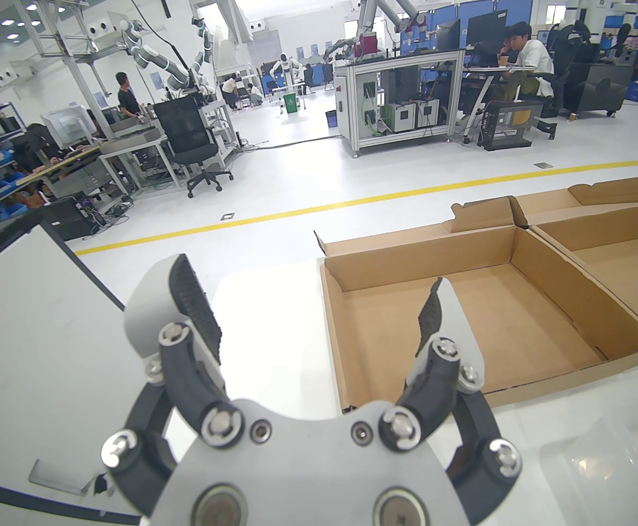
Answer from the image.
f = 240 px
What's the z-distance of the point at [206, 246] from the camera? Approximately 194 cm
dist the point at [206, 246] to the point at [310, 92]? Approximately 579 cm
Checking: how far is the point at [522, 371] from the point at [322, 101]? Approximately 640 cm
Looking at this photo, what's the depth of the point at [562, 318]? Approximately 29 cm
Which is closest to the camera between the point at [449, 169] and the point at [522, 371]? The point at [522, 371]
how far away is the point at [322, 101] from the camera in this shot Approximately 533 cm
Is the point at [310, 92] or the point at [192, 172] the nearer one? The point at [192, 172]
